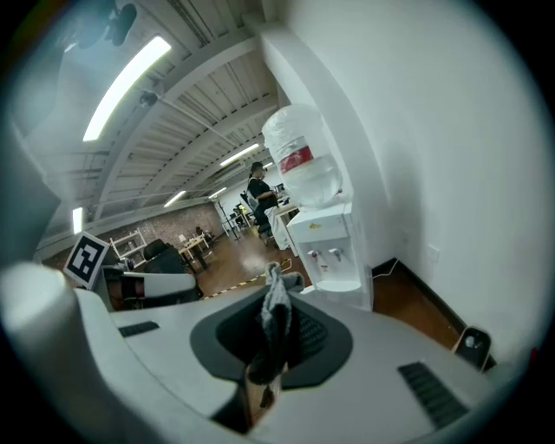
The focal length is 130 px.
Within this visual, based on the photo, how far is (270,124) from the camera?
19.05 inches

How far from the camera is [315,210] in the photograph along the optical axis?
23.11 inches

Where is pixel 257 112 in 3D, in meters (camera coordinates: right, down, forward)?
(-0.427, -2.297, 2.281)

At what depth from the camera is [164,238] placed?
3672 millimetres

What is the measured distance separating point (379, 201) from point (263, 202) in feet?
5.420

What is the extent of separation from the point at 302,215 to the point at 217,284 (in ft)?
7.552

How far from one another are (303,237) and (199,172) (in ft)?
15.158

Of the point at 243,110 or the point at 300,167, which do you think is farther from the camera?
the point at 243,110

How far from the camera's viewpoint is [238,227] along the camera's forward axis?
435.8cm

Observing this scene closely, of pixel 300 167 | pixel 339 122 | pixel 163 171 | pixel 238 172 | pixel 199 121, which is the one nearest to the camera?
pixel 300 167

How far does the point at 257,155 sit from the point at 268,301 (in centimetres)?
454.0

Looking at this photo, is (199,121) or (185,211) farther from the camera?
(185,211)

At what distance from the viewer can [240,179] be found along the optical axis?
408.2 centimetres

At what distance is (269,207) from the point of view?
2.186 meters

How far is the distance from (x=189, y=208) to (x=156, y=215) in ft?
3.958

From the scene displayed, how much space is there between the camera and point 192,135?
2.289m

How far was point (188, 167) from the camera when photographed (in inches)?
128.77

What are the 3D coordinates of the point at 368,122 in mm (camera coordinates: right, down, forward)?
(587, -640, 630)

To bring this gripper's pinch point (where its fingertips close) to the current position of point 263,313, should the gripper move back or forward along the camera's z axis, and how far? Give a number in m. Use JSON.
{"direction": "back", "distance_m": 0.023}

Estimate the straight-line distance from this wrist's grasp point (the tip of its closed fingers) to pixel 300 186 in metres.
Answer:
0.489

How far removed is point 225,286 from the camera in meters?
1.992

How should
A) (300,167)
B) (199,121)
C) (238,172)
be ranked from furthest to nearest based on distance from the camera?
1. (238,172)
2. (199,121)
3. (300,167)

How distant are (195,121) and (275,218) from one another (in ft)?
8.109

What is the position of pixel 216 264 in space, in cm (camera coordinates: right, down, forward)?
(-155.8, 109.2, 309.2)

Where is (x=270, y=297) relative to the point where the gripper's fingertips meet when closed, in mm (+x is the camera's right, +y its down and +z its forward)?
(2, 4, -16)

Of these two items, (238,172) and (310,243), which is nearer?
(310,243)

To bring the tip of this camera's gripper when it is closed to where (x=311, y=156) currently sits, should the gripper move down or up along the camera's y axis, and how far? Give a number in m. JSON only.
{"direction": "up", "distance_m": 0.305}
